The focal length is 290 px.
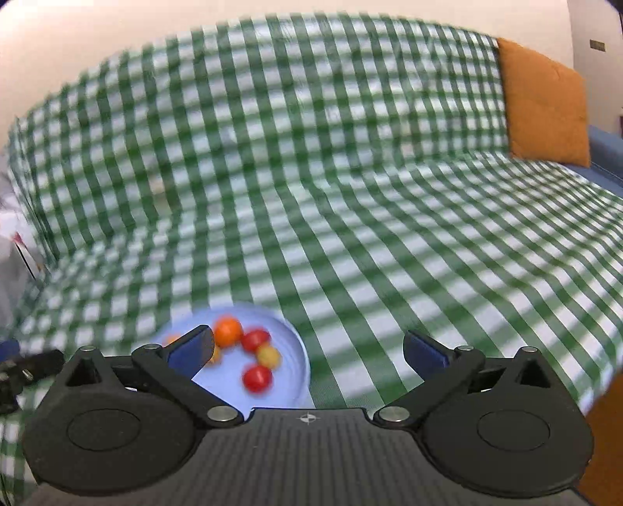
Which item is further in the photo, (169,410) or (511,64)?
(511,64)

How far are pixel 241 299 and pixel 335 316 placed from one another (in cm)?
13.3

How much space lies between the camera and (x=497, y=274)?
0.366m

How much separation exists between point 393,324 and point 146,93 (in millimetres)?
654

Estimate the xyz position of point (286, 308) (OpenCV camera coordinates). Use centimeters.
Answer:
(-2.8, 6.2, 37.8)

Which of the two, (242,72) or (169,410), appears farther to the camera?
(242,72)

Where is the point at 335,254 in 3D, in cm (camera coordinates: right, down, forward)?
(4.2, -1.0, 44.9)

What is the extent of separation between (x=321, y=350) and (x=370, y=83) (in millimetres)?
617

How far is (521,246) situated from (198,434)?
1.770ft

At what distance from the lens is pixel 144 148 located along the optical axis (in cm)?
53.3

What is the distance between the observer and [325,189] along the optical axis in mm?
605

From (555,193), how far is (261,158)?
758 millimetres

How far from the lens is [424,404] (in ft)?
0.193

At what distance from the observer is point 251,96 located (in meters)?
0.563

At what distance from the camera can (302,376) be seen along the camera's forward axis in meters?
0.271

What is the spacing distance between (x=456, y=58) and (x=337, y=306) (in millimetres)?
805

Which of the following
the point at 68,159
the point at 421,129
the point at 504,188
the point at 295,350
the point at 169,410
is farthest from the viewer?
the point at 421,129

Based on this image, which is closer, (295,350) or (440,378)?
(440,378)

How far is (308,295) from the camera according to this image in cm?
39.3

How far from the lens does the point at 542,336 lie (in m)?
0.265

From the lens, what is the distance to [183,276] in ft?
1.459

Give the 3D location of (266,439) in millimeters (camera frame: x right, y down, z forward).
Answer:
(-8, 35, 49)

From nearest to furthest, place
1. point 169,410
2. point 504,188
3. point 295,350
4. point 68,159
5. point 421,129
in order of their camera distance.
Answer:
point 169,410
point 295,350
point 68,159
point 504,188
point 421,129
